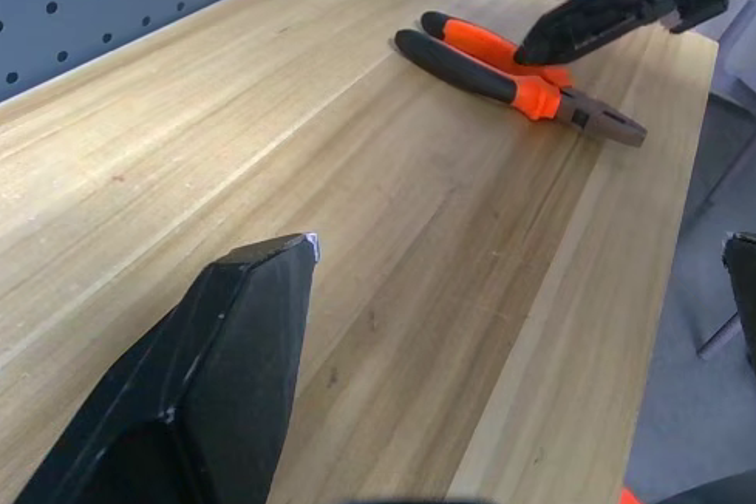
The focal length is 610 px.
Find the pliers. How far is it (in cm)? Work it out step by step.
Position in the image: (458, 51)
Edge pixels: (405, 29), (645, 133)
Apparent size = √((645 - 405)² + (133 - 29)²) = 262 px
Actual size ≈ 15.2 cm
Distance = focal length × actual size / apparent size = 610 × 15.2 / 262 = 35.4 cm
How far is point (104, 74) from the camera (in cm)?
28.3
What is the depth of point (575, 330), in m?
0.255
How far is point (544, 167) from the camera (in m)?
0.325
